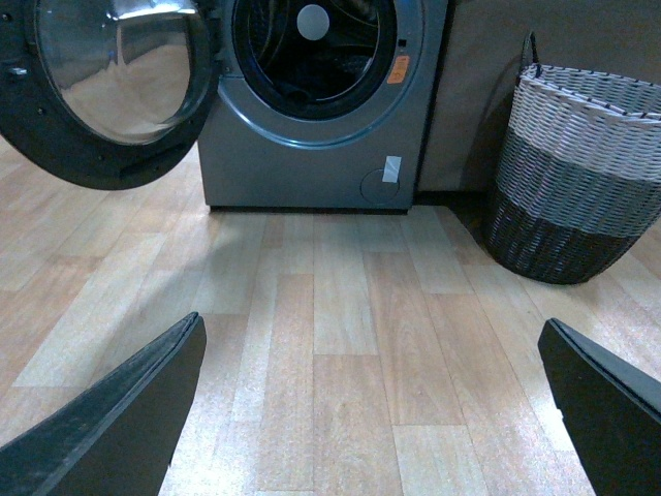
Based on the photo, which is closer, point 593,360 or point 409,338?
point 593,360

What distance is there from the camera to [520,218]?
3.115 ft

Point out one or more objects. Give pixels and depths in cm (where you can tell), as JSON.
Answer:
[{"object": "washing machine", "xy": [311, 169]}, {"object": "wooden floor", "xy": [341, 309], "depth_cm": 90.6}]

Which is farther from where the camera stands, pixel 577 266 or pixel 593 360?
pixel 577 266

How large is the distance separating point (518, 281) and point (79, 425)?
3.501 ft

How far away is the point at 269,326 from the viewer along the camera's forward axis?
0.853 metres

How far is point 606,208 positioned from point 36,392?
111.7 centimetres

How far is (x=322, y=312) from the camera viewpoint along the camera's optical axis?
894 millimetres

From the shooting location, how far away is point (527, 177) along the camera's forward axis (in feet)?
2.968

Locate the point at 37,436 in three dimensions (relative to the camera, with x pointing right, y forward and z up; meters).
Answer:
(-0.046, 0.064, -0.028)

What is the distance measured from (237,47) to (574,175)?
782 millimetres

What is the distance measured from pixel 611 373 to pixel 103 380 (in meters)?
0.097

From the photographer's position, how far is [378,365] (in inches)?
30.76

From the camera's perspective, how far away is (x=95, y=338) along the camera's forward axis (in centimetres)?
79.5

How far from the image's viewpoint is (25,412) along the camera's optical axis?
0.649 meters

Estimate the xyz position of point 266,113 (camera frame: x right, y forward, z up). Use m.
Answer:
(-0.156, 1.020, 0.351)

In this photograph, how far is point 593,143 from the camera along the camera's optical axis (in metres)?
0.779

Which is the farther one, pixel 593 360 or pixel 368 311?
pixel 368 311
